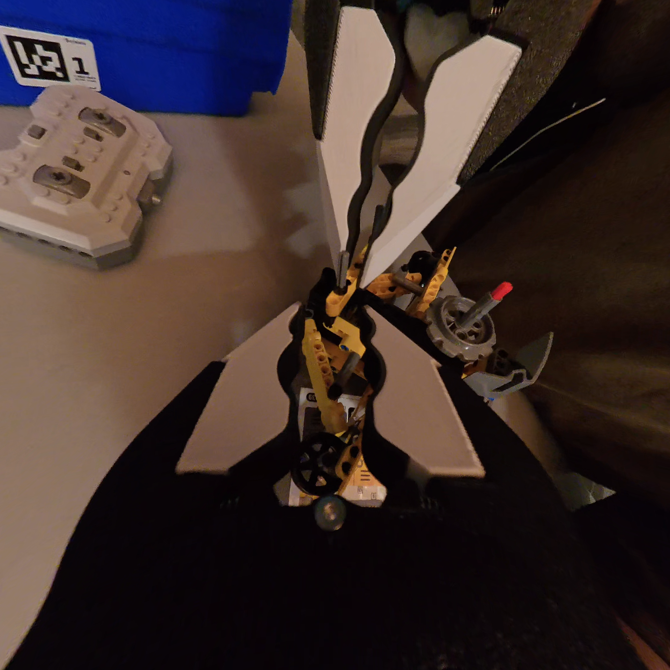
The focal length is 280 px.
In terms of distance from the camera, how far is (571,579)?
0.155ft

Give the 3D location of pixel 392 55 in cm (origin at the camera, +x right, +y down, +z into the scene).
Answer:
(2.1, -10.2, 10.2)

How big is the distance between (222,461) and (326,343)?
0.118m

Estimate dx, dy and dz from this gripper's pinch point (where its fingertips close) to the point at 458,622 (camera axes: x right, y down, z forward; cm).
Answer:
(1.8, 5.5, -11.3)

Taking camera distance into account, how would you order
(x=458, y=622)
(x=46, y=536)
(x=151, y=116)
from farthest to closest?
(x=151, y=116) > (x=46, y=536) > (x=458, y=622)

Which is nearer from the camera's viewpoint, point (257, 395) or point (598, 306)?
point (257, 395)

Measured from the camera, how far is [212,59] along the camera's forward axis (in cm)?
20.0

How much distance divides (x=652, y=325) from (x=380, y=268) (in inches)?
8.87

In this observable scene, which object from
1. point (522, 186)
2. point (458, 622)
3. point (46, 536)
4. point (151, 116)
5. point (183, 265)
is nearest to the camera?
point (458, 622)

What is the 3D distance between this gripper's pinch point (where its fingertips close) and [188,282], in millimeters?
109

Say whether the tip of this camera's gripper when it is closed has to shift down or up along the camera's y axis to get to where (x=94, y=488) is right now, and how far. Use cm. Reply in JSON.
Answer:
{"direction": "down", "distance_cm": 9.0}

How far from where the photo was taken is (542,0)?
0.085m

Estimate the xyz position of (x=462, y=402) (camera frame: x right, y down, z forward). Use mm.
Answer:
(36, 19, 80)

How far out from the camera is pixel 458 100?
0.333 feet

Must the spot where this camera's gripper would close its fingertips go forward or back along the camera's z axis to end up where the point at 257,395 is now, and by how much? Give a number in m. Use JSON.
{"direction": "back", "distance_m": 0.071}

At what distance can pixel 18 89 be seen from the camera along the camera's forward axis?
0.545ft

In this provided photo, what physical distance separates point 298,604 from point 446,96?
0.147m

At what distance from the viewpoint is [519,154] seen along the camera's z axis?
26.6 centimetres

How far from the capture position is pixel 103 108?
0.535 feet

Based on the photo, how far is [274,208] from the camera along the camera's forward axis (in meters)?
0.247

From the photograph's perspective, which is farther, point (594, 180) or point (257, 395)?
point (594, 180)

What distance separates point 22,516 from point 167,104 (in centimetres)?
27.4

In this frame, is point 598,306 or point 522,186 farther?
point 522,186

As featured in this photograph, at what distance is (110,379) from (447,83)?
0.208 metres

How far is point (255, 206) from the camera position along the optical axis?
23.7 centimetres

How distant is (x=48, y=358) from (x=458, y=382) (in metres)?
0.196

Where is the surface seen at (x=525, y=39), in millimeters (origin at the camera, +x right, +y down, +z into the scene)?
(61, -95, 90)
